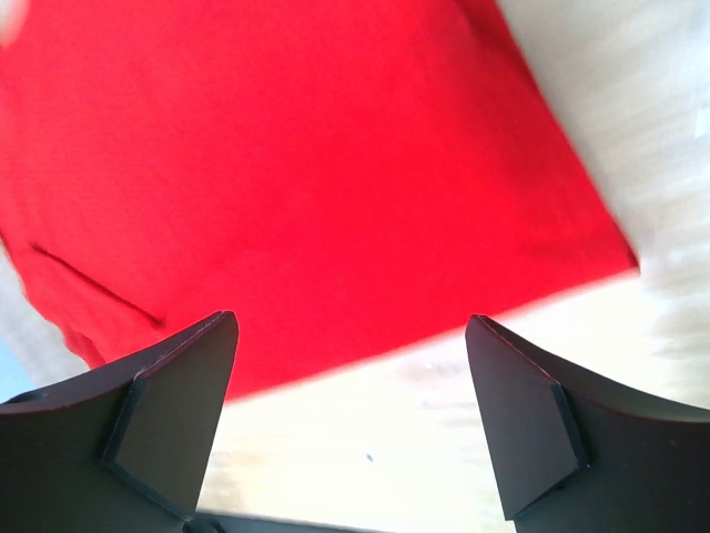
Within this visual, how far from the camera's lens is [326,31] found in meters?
0.215

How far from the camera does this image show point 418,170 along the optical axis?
222 millimetres

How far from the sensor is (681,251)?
180 mm

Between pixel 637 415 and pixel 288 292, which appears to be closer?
pixel 637 415

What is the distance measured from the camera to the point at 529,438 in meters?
0.095

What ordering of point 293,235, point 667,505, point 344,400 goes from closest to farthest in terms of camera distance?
point 667,505, point 293,235, point 344,400

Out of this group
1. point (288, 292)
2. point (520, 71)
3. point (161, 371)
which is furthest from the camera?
point (288, 292)

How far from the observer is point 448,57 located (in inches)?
7.55

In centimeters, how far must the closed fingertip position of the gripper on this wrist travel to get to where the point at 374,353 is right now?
15.2

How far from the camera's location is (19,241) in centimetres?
50.7

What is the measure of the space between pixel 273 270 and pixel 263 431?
19.0 cm

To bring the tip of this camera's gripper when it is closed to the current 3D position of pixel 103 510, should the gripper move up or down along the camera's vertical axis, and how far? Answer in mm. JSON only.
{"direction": "down", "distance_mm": 25}

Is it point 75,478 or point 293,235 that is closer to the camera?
point 75,478

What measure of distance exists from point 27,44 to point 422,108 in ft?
1.099

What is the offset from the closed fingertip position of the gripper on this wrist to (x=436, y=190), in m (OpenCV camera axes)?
(0.044, -0.056, 0.072)

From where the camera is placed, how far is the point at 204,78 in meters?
0.266

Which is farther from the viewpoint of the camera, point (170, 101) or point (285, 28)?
point (170, 101)

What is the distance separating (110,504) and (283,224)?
220 millimetres

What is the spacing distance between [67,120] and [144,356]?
35.2 cm

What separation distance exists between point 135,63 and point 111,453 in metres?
0.294

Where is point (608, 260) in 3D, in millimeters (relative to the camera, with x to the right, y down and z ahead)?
(114, -3, 195)

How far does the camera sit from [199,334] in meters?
0.115

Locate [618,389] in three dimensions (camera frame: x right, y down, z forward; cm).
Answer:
(5.0, 2.4, 8.3)

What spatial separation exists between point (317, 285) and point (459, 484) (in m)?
0.176

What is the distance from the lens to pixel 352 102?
0.224 metres

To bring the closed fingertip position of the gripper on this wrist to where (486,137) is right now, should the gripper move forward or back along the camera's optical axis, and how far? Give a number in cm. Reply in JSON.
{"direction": "forward", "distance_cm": 4.9}

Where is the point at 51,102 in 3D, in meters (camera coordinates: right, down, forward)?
(-0.253, -0.135, 0.356)
